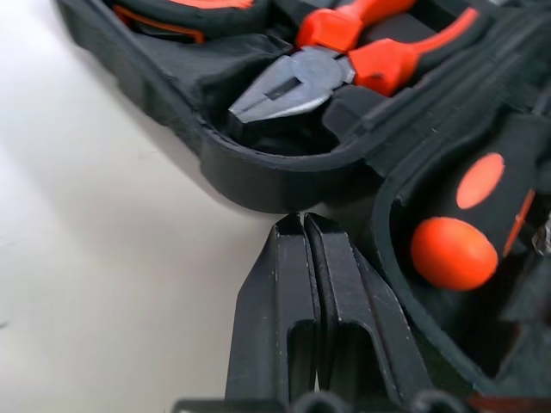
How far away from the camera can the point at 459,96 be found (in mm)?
102

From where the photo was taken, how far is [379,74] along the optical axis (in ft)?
0.341

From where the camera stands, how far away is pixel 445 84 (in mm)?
102

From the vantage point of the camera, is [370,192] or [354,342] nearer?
[354,342]

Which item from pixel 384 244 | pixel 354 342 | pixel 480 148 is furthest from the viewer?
pixel 480 148

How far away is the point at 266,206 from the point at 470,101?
2.73 inches

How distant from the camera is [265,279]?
66 millimetres

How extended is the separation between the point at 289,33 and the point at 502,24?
0.259 ft

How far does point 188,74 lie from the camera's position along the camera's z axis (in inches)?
3.60

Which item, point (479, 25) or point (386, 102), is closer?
point (386, 102)

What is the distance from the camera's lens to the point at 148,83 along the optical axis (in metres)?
0.087

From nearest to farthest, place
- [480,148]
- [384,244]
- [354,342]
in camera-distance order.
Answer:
[354,342] → [384,244] → [480,148]

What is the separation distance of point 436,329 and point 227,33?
0.343ft

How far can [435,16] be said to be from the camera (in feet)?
0.467

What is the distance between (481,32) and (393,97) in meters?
0.059

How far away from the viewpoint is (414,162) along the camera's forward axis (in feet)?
0.290

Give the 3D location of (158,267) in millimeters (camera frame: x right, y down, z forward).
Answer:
(-32, 16, 93)

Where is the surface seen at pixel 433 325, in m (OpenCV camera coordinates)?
(0.032, 0.024, 0.069)

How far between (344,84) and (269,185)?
1.69 inches

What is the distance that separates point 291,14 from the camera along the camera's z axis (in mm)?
118

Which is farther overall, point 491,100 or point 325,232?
point 491,100

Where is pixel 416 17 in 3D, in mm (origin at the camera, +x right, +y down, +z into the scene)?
(59, -81, 142)

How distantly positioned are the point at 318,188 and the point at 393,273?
0.028 meters
